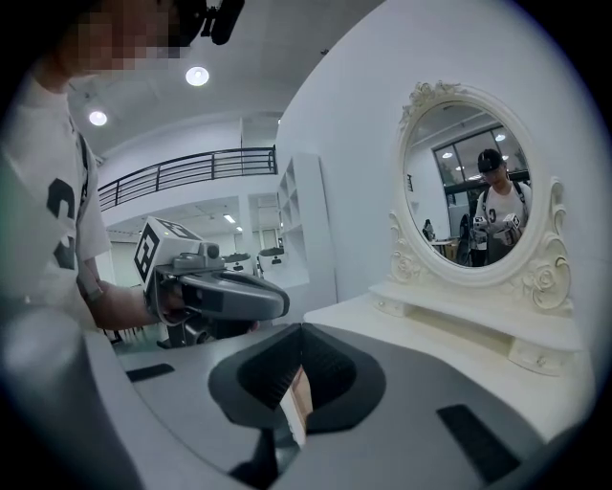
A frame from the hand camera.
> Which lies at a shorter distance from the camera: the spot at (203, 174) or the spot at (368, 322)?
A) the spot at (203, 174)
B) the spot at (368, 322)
B
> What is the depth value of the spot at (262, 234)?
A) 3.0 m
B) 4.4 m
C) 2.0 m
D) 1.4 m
B
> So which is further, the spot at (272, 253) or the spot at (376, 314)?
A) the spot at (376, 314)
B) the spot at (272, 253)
B
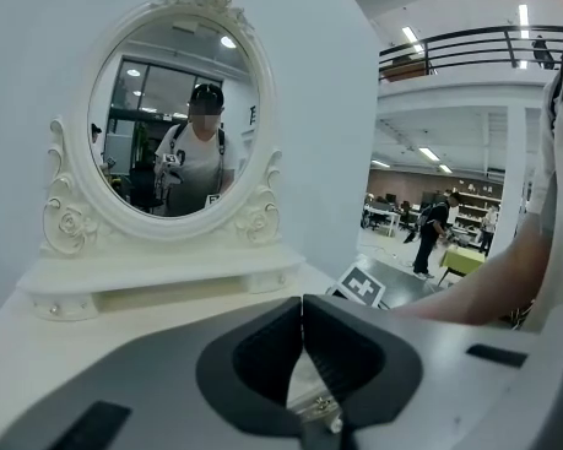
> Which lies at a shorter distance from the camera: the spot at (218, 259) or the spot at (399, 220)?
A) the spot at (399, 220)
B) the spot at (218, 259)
B
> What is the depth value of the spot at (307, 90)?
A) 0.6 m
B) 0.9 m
A
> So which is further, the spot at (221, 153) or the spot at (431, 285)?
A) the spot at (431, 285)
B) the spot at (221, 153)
A
